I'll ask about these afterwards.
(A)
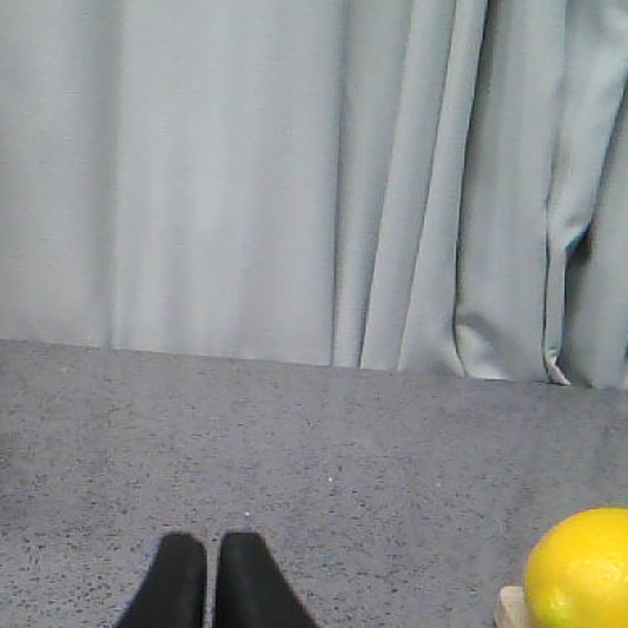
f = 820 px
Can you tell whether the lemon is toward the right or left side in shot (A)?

Right

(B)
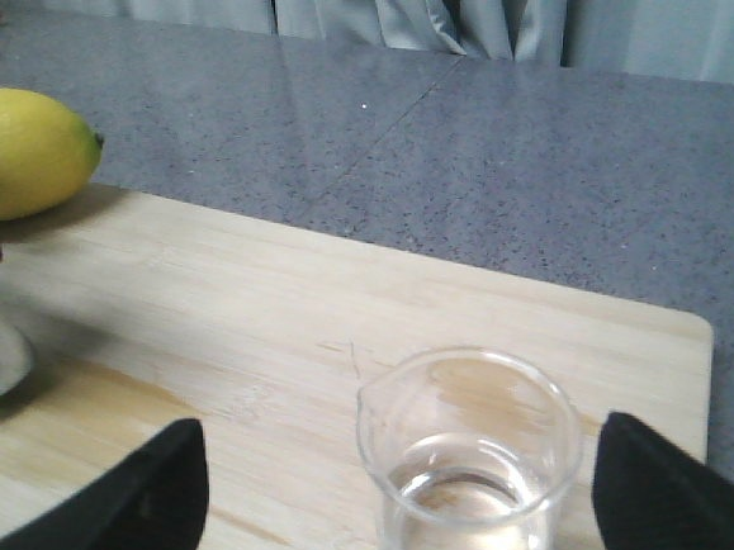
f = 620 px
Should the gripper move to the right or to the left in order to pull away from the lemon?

Right

